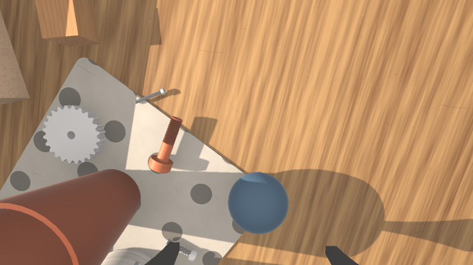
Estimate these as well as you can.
**What's the planar correction from the current tool axis to the bolt at pixel [187, 252]? (Unit: centimetres) Digits only. Count right and up as positive.**
[-5.6, -3.9]

**Is the gear at pixel [70, 141] right of the gripper or left of it?**
left

**The cup at pixel [37, 248]: left or right of the hand?**
left

**The cup at pixel [37, 248]: how far in front of the fingers, along the direction the hand points? (Unit: centimetres) Digits only.**
0.5

